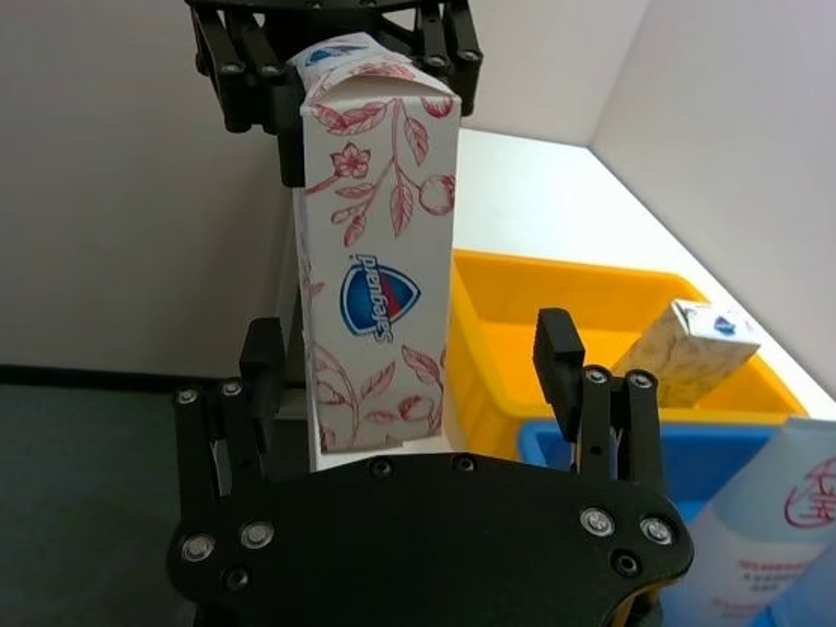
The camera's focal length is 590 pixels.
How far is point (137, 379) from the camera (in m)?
1.209
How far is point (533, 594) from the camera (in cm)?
9.2
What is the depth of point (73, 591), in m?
0.894
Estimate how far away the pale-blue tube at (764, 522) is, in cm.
25.1
